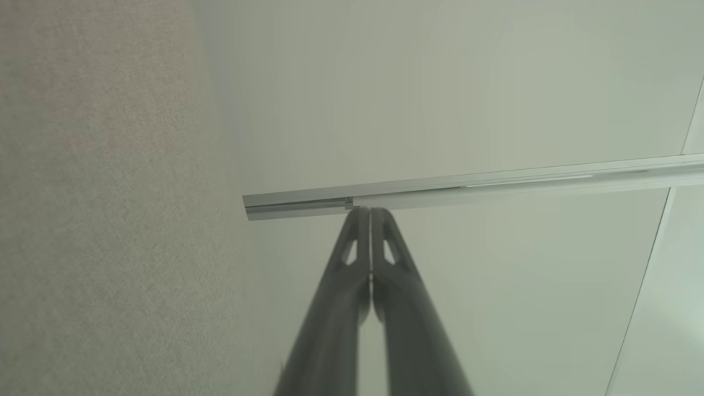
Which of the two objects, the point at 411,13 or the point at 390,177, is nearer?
the point at 411,13

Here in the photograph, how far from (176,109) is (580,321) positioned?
3.359 feet

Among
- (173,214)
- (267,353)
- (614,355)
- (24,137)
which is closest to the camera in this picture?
(24,137)

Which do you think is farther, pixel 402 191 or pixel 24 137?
pixel 402 191

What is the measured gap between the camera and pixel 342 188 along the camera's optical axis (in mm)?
759

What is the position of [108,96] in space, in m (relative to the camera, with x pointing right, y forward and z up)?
(-0.142, 0.210, 0.059)

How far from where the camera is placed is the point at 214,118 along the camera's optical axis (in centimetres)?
35.7

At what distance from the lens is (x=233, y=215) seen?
0.389m

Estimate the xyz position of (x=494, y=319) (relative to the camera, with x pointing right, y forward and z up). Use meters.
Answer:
(0.359, 0.903, -0.306)

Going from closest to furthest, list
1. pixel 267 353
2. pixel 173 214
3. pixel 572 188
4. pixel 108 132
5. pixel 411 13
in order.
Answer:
pixel 108 132 < pixel 173 214 < pixel 267 353 < pixel 411 13 < pixel 572 188

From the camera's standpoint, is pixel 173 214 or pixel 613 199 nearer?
pixel 173 214

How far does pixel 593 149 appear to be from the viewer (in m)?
0.683

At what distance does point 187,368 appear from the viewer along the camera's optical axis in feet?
0.901

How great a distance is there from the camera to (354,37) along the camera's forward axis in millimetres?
610

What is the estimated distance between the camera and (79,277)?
0.185 meters

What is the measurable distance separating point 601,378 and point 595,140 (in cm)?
73.6

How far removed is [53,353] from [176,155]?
15.4 centimetres

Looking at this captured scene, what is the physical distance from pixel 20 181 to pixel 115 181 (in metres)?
0.057

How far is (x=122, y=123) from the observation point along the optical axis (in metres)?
0.221

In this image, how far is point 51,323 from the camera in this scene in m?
0.168

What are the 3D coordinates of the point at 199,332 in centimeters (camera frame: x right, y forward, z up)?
(-11.9, 29.4, -10.4)

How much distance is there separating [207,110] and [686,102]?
0.840 meters

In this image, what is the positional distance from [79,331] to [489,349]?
977 mm
